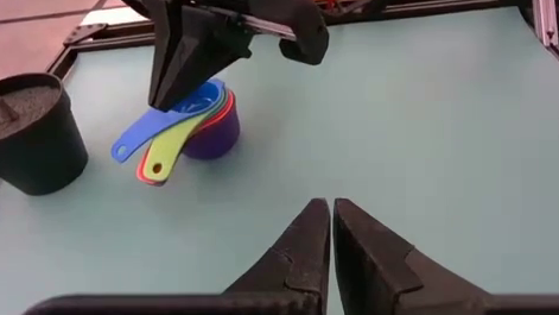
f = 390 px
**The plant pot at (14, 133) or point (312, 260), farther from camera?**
Looks like the plant pot at (14, 133).

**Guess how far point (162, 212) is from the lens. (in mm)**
Roughly 404 millimetres from the viewpoint.

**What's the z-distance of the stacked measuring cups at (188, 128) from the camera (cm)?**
It's about 39 centimetres away.

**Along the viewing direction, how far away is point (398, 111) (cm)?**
Maybe 46 centimetres.

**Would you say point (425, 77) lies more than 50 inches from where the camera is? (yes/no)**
No.

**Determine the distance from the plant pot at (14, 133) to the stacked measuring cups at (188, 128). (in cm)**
About 16 centimetres apart.

